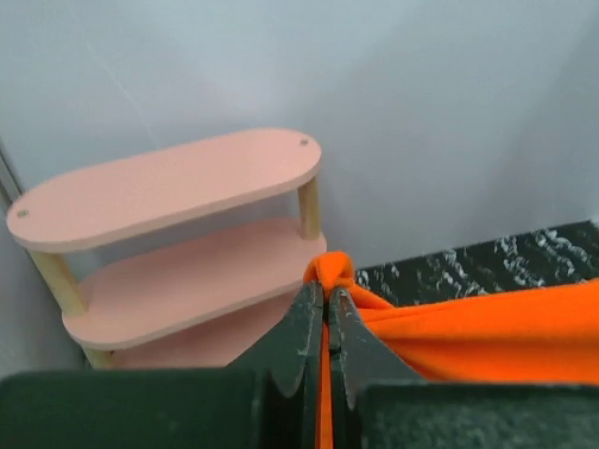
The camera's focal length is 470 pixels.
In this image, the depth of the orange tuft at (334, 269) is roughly 14.4cm.
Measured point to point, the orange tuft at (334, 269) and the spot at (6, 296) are 67.2cm apart.
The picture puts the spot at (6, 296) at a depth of 66.4cm.
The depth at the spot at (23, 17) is 60.2cm.
